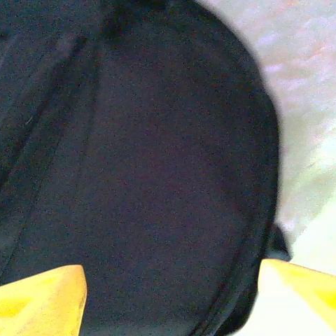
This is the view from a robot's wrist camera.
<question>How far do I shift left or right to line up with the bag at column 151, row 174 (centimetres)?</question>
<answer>1.4 centimeters to the left</answer>
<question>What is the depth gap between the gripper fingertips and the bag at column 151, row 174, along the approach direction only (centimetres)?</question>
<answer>11.7 centimeters</answer>
